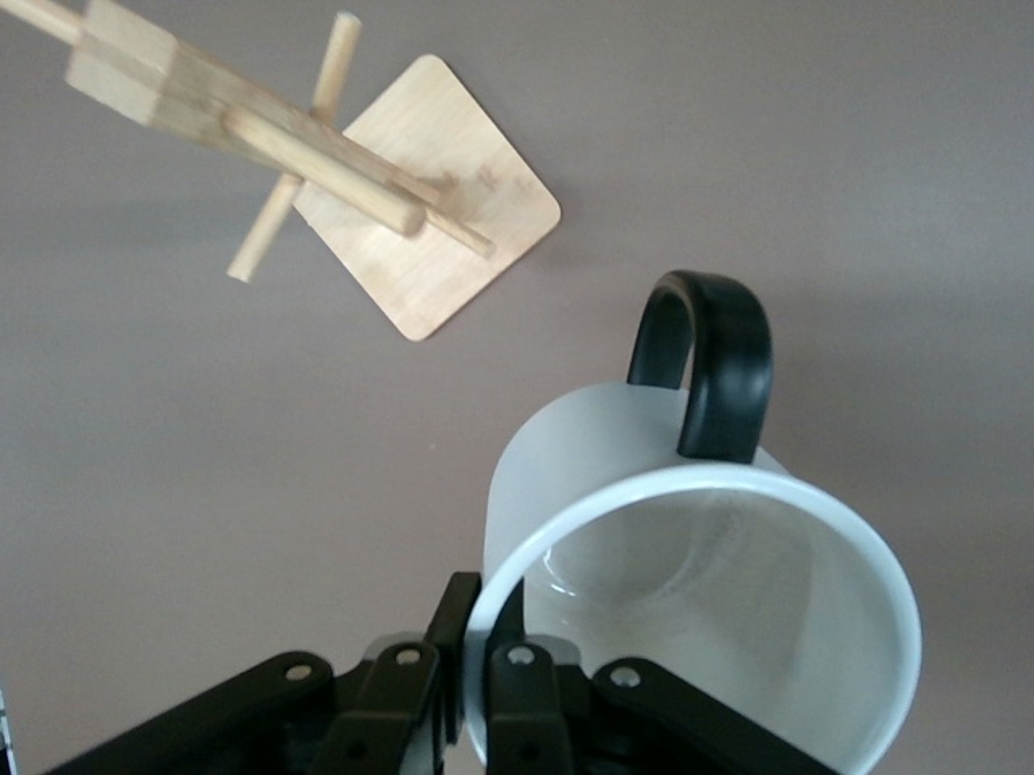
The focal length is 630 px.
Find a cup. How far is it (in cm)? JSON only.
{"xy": [663, 541], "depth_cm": 20.7}
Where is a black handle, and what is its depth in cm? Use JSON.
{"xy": [708, 315], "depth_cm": 12.2}
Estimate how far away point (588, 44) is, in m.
0.47
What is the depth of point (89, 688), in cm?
61.2
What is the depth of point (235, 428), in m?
0.55
